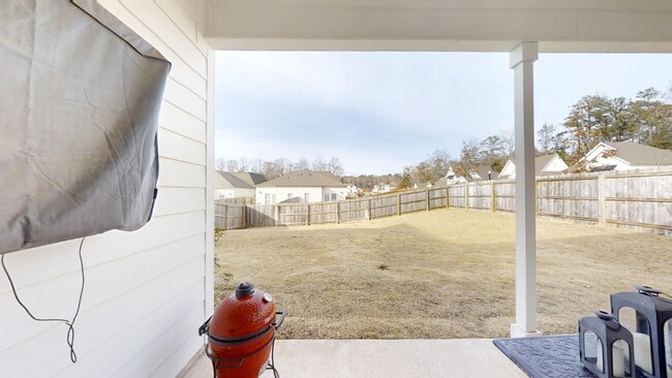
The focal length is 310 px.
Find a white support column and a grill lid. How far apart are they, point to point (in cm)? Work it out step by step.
White support column: pixel (524, 191), depth ≈ 268.1 cm
Grill lid: pixel (242, 315), depth ≈ 203.8 cm
Difference in the image plane ≈ 237.5 cm
Depth difference = 268.1 − 203.8 = 64.3 cm
Distance = √(difference in the image plane² + depth difference²) = √(237.5² + 64.3²) = 246.1 cm
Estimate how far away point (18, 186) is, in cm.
129.4
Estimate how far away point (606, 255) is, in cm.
343.7
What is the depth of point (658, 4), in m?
2.73
